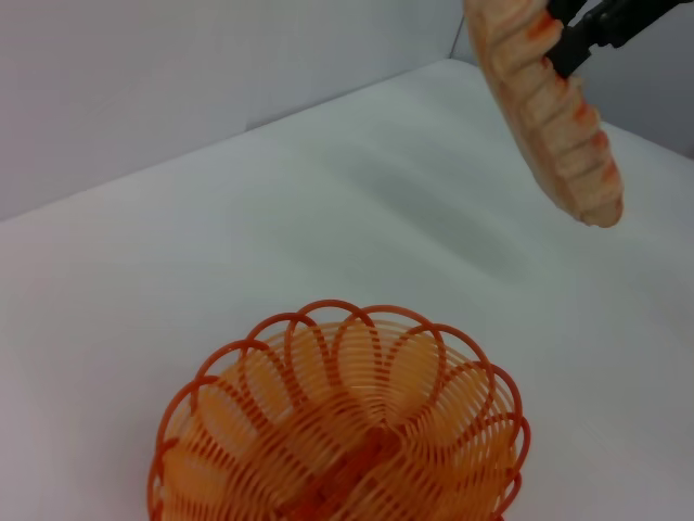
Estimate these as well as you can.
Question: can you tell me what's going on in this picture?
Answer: a black gripper is holding a ridged, bread-like item above a white surface, with an orange woven basket nearby.

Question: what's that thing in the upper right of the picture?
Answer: it looks like a long tan piece of bread with ridges and reddish-orange patches.

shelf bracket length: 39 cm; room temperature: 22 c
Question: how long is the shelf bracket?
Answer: 39 cm

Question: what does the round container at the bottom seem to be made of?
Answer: woven plastic or wicker strands

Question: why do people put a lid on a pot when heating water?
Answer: the lid keeps heat and steam in, so the water boils faster.

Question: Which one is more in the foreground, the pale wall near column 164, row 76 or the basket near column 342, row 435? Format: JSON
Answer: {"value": "basket"}

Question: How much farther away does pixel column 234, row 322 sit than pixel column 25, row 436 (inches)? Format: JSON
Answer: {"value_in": 3.2}

